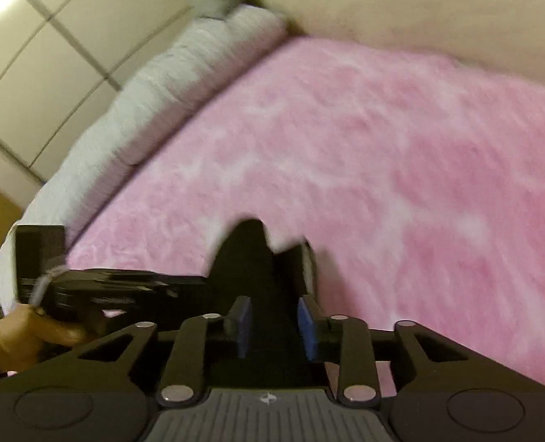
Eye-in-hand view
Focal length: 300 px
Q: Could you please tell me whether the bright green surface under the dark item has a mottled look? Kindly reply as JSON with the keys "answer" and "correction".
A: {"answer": "Yes, it looks mottled.", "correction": "The surface is pink, not bright green."}
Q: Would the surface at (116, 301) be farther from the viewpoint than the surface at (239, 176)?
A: No
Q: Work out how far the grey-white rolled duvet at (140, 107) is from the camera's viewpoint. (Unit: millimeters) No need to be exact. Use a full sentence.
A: The camera sees the grey-white rolled duvet at (140, 107) at a depth of 689 millimeters.
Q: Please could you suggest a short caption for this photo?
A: Gripper handling dark fabric on pink bedding
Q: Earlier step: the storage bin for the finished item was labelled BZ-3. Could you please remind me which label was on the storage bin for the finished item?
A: BZ-3
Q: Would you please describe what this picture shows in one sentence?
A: A gripper's dark jaws reach towards a black, fabric-like item on a soft pink surface, with a hand and another black device at the left and a pale rolled item behind.
